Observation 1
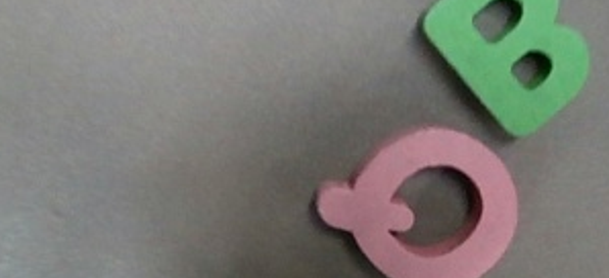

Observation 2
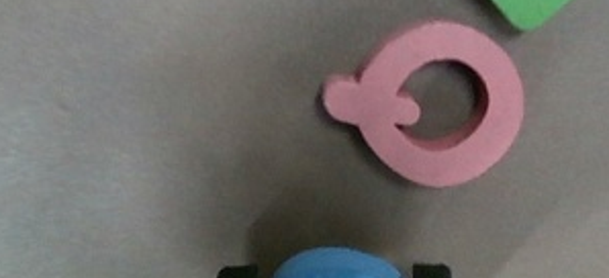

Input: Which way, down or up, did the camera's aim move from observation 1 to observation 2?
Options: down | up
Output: down
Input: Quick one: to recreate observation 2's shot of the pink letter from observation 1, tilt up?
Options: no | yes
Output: no
